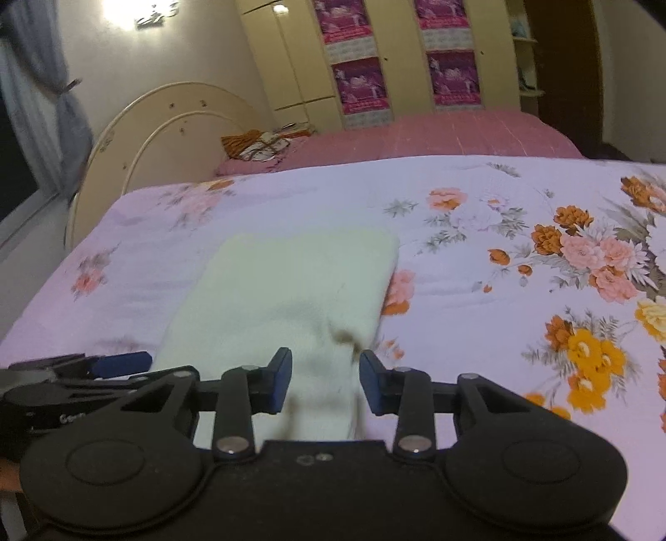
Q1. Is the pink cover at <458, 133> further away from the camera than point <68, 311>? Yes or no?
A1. Yes

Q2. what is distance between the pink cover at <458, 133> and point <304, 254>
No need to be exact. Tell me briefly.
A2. My estimate is 1.42 meters.

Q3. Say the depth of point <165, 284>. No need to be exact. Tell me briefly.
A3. Depth: 0.38 meters.

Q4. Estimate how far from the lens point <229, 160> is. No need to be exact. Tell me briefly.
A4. 1.74 meters, roughly.

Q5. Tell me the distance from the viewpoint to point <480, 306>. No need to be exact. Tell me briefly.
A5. Close to 0.24 meters.

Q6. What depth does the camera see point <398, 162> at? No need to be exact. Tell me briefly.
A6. Approximately 0.49 meters.

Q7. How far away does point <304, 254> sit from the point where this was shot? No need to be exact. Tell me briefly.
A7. Looks like 0.30 meters.

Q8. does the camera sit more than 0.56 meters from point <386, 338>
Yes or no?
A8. No

